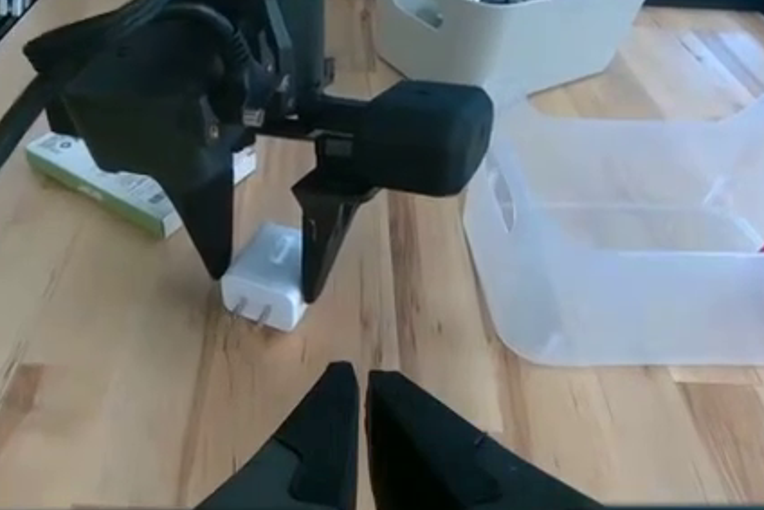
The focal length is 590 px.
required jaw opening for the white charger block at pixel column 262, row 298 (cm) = 3.7
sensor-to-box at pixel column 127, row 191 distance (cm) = 33.4
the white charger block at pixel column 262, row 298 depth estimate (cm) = 27.7
